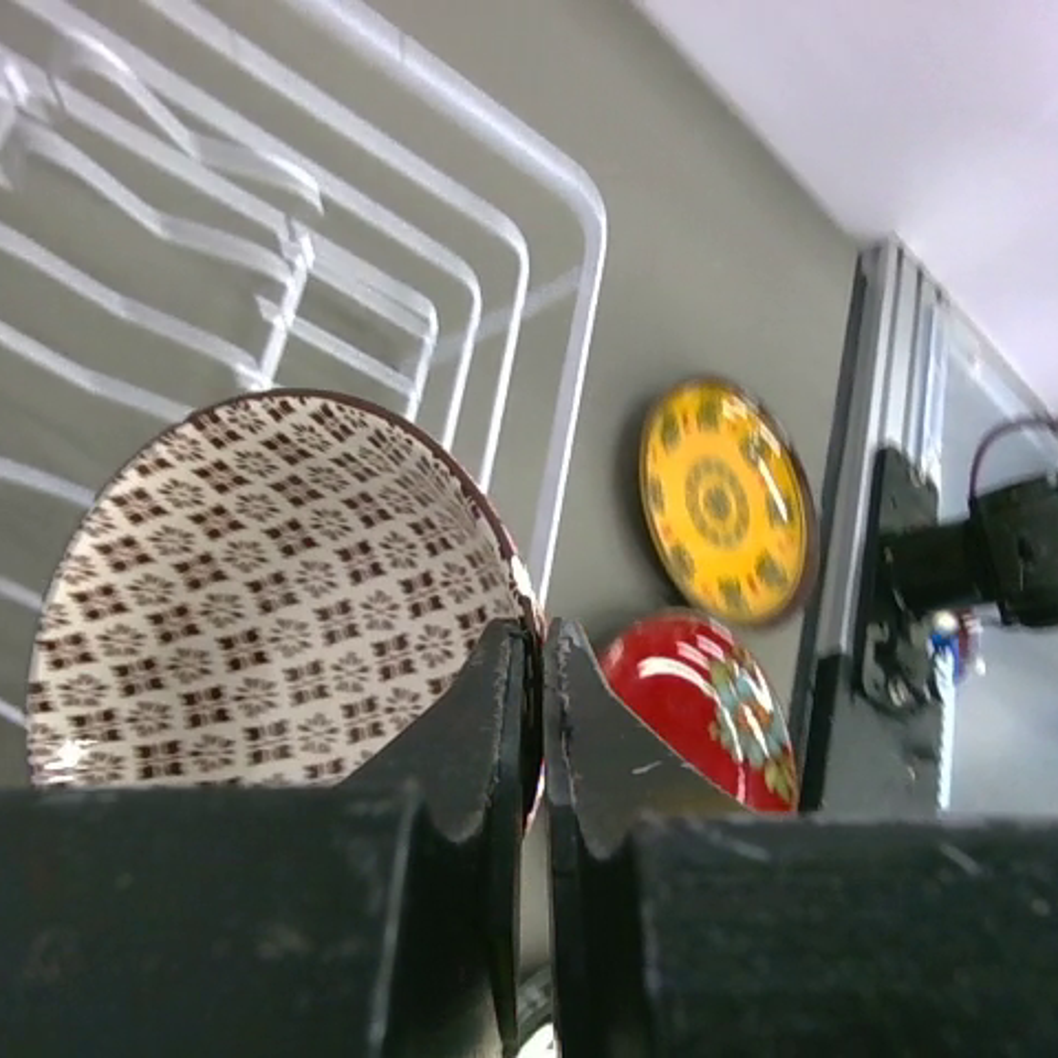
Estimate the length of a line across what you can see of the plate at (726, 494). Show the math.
Actual size: about 14.6 cm
Edges: (696, 379), (758, 625)
Apparent size = sqrt((758 - 696)^2 + (625 - 379)^2) = 254 px
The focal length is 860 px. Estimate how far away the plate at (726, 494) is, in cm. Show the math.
Depth = focal length * actual size / apparent size = 860 * 14.6 / 254 = 49.4 cm
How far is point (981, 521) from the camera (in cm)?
51.4
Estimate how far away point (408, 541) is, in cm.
19.5
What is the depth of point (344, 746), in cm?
20.1
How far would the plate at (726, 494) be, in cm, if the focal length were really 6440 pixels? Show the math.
Depth = focal length * actual size / apparent size = 6440 * 14.6 / 254 = 370.2 cm
